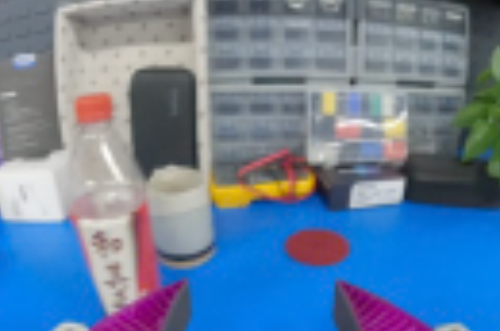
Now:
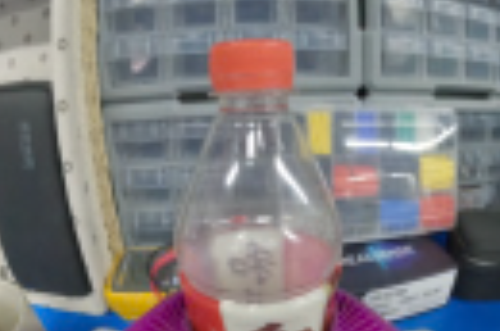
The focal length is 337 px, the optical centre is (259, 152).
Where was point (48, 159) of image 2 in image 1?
[187, 111]
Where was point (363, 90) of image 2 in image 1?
[353, 80]
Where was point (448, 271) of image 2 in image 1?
[400, 180]
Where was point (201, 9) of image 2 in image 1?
[265, 31]
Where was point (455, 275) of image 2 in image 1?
[405, 183]
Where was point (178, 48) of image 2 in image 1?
[252, 53]
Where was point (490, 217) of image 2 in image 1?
[428, 156]
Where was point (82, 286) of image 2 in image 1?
hidden
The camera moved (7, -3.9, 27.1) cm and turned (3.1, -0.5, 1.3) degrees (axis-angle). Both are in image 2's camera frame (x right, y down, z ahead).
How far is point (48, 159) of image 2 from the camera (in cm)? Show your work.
Match in image 1: (187, 111)
Lens distortion: too large to triangulate
Depth ≈ 24.0 cm
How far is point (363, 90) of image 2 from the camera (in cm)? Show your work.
Match in image 1: (353, 80)
Lens distortion: small
With the camera's turn undone = (353, 80) rotated by (-3.1, 0.5, -1.3) degrees = (354, 97)
Disparity in x = 354 - 363 = -9 px, too small to triangulate
Depth ≈ 34.1 cm
